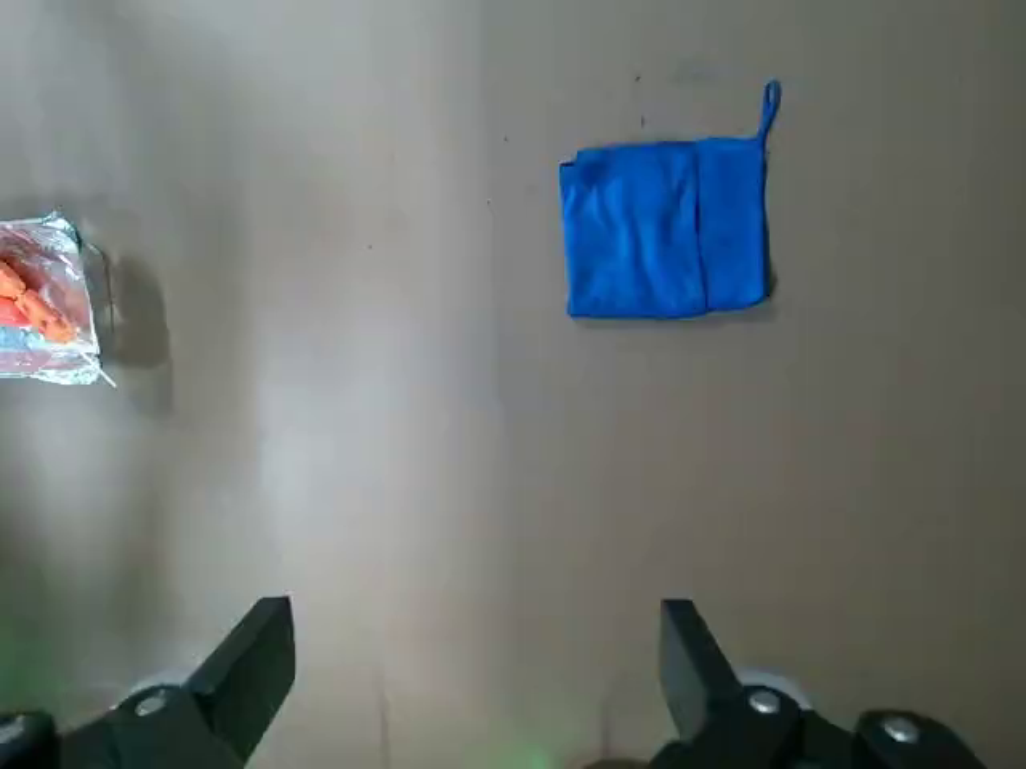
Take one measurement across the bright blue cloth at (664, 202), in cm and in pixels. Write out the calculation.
Actual size ≈ 17.0 cm
Edge pixels: (563, 209), (763, 197)
Apparent size = √((763 − 563)² + (209 − 197)²) = 200 px
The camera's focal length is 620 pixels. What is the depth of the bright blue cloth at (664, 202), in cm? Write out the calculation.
Depth = focal length × actual size / apparent size = 620 × 17.0 / 200 = 52.7 cm
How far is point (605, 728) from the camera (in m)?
0.635
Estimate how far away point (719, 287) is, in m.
0.533
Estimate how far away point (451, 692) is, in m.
0.646
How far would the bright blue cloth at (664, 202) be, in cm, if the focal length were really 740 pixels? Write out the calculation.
Depth = focal length × actual size / apparent size = 740 × 17.0 / 200 = 62.9 cm
